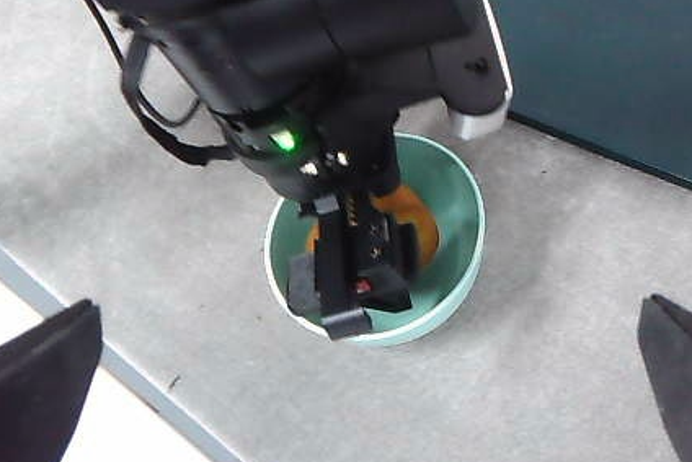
(1) If you want to line up with the dark tray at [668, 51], is it a left or a right move?
Solution: Right.
(2) If the hand keeps moving straight where it points, how far until the fingertips are level with the dark tray? Roughly is fine.
Solution: About 34cm.
